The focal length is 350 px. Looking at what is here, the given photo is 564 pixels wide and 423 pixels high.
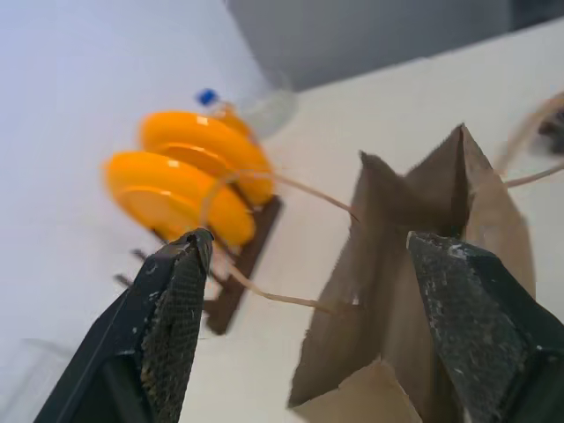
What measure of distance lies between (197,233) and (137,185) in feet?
0.996

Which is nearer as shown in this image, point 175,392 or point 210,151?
point 175,392

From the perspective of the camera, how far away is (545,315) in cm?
6.2

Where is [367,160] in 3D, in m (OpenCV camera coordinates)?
(0.062, -0.038, 0.250)

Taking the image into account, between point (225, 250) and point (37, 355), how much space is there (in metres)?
0.281

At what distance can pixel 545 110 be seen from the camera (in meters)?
0.386

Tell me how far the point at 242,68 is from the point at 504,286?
0.831 metres

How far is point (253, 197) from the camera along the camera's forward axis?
45.9cm

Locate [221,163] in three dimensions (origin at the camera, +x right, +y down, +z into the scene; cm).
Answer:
(-6.9, -5.8, 40.5)

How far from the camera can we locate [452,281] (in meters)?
0.078

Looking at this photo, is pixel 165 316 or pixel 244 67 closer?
pixel 165 316

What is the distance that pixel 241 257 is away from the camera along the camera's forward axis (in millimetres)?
441

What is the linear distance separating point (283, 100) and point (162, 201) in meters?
0.380

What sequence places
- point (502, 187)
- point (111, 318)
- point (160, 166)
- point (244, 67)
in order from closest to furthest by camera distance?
point (111, 318)
point (502, 187)
point (160, 166)
point (244, 67)

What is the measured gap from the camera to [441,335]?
0.084 metres

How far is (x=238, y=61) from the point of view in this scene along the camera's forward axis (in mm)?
797

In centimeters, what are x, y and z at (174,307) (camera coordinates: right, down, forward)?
(-2.2, 2.0, 7.2)

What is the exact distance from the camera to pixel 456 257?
7.7cm

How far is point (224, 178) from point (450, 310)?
343mm

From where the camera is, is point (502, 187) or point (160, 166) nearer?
point (502, 187)

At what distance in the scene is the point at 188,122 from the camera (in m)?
0.391

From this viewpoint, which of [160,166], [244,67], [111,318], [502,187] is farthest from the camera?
[244,67]
